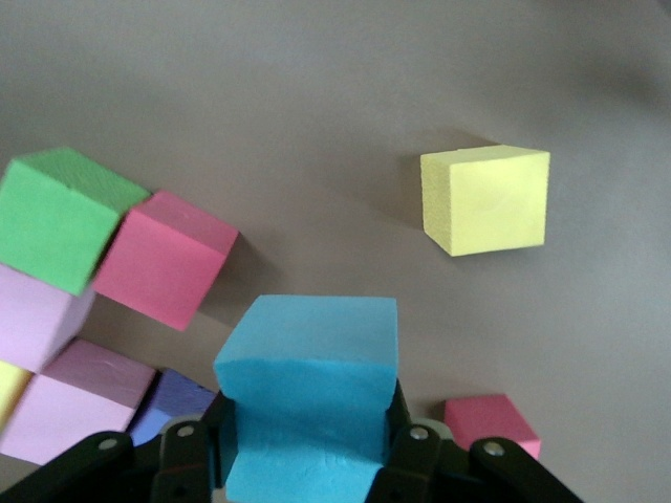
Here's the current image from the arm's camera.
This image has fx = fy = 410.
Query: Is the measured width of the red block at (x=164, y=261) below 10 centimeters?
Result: yes
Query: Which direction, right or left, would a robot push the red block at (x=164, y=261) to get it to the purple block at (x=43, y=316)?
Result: left
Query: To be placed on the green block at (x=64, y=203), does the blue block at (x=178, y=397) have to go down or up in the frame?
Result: up
